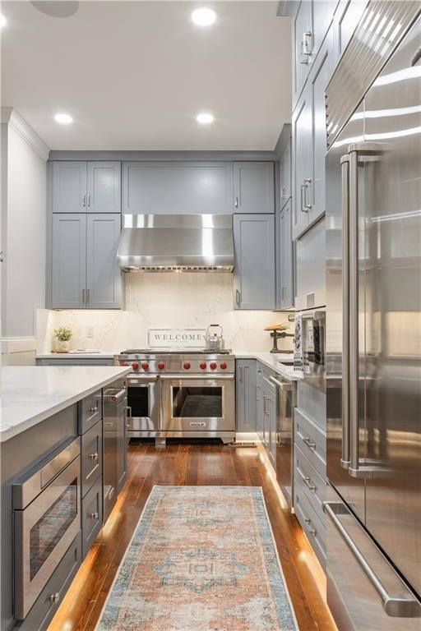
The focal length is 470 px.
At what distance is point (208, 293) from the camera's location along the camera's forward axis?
5219 millimetres

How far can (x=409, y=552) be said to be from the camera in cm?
95

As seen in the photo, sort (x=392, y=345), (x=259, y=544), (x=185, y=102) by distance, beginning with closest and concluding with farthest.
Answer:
(x=392, y=345) → (x=259, y=544) → (x=185, y=102)

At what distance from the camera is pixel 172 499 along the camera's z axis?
3.15 metres

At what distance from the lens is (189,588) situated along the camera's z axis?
207cm

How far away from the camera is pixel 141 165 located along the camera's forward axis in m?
4.95

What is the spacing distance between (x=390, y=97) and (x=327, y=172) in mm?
668

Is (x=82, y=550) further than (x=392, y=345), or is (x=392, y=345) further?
(x=82, y=550)

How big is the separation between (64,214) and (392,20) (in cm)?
434

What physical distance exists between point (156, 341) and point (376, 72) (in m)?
4.22

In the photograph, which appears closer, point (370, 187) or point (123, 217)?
point (370, 187)

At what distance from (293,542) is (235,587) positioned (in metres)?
0.56

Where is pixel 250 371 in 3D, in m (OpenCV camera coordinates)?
(0.39, 0.56, 4.63)

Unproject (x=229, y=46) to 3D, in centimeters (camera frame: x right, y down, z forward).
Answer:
(12, -179, 311)

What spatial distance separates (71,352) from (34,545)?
139 inches

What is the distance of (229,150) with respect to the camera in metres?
4.92

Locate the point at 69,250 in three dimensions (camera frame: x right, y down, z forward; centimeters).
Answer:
(-148, -69, 491)

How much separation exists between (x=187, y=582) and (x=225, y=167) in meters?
3.98

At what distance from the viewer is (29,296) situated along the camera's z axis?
4.49 m

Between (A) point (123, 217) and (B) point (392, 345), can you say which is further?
(A) point (123, 217)

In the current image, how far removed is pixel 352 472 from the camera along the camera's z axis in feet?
4.08

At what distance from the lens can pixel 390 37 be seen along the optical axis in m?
1.07

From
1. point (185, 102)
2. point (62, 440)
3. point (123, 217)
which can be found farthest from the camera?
point (123, 217)
